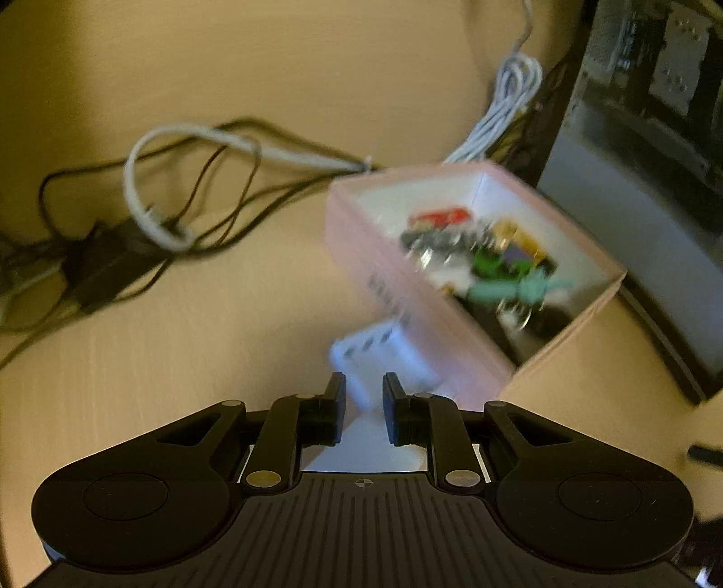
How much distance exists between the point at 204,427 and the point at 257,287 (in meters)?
0.19

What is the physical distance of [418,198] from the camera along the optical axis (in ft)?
1.03

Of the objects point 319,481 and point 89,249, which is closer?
point 319,481

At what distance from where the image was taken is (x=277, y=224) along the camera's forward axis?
12.55 inches

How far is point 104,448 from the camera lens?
0.501 feet

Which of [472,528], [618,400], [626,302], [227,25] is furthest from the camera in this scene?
[626,302]

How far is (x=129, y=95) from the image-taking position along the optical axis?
19.6 cm

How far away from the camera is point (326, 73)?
0.27m

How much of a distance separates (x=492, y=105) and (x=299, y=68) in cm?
23.6

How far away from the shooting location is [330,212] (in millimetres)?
273

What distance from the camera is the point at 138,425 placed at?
0.555 ft

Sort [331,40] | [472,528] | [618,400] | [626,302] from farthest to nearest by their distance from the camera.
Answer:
[626,302]
[331,40]
[618,400]
[472,528]

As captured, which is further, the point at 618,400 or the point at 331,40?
the point at 331,40

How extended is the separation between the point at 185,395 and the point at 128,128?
0.769 ft

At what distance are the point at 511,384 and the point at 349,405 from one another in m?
0.10

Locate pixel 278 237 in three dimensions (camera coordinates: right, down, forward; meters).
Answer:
(-0.078, -0.058, 0.306)

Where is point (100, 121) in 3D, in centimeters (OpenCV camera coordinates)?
(-22.8, -15.5, 19.6)

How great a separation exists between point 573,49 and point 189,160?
0.43m

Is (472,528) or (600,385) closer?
(472,528)

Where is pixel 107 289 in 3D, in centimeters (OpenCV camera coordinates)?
(-21.3, -0.8, 22.4)

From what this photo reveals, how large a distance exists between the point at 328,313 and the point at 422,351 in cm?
7.8

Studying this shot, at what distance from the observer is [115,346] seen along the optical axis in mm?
204

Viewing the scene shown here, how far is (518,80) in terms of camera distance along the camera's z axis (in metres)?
0.29
